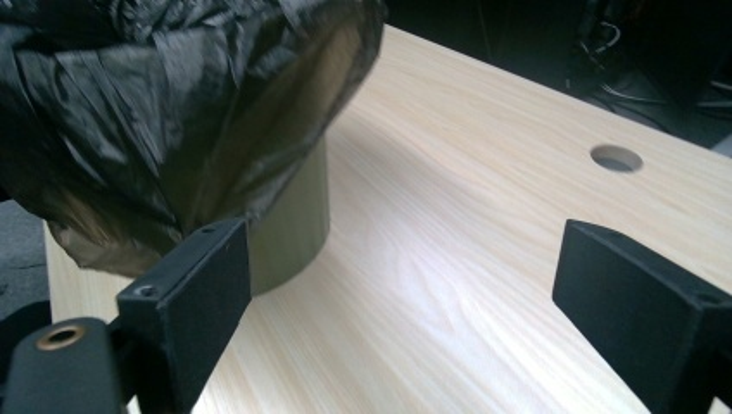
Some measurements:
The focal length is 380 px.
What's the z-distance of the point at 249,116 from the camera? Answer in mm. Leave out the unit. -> 163
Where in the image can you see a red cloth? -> not in view
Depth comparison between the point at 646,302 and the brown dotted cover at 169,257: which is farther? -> no brown dotted cover in this image
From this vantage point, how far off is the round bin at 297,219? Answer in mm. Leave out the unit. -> 278
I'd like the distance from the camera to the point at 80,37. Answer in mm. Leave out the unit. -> 219
